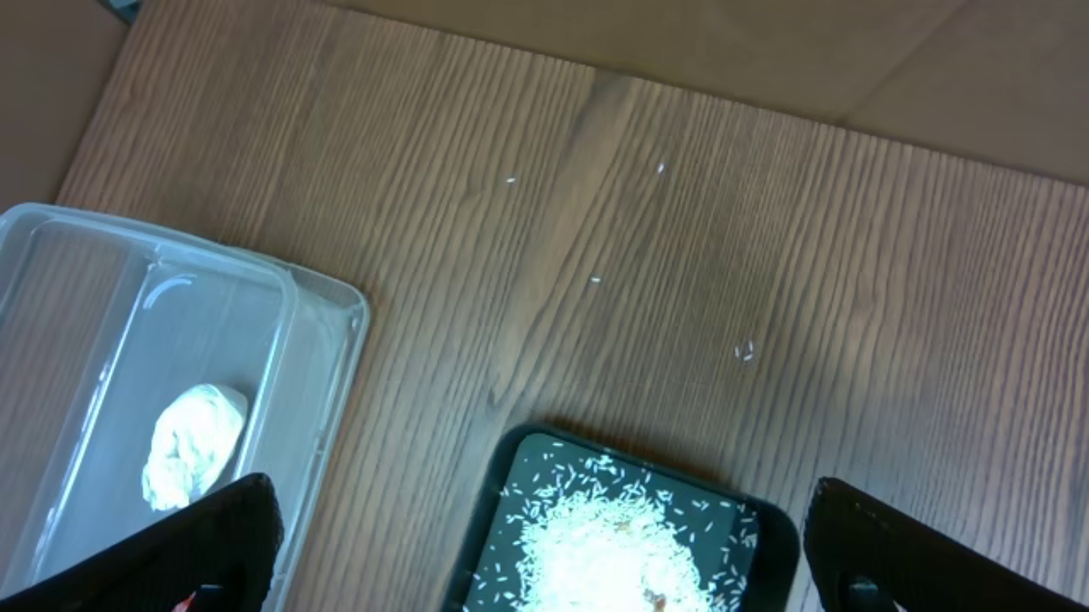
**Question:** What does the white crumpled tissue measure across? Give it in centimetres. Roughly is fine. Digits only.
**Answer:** 5

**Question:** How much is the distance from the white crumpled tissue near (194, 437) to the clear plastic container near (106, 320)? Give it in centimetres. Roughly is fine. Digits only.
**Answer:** 13

